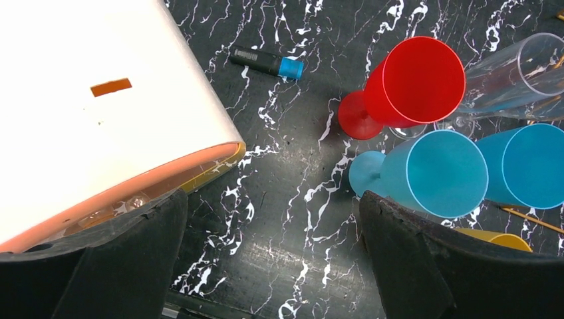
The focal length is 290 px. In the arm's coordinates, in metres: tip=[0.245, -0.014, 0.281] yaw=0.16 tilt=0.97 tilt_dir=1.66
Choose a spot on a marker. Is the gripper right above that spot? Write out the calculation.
Marker: at (266, 63)
Going straight down, the gripper lands at: (254, 190)
Offset right in the picture ~ 0.014 m
Offset up in the picture ~ 0.181 m
Picture right, in the arm's axes = (cos(yaw), sin(yaw)) = (cos(0.16), sin(0.16)) = (0.987, 0.159)
Picture up, in the arm's axes = (-sin(yaw), cos(yaw)) = (-0.159, 0.987)
Move = offset right * picture right + offset up * picture up = 0.014 * (0.987, 0.159) + 0.181 * (-0.159, 0.987) = (-0.015, 0.181) m
New position = tip + move = (0.245, -0.014) + (-0.015, 0.181) = (0.230, 0.167) m
Distance to move = sqrt((-0.015)**2 + 0.181**2) = 0.182 m
Lined up (within 0.02 m)? 0.182 >= 0.02, so no
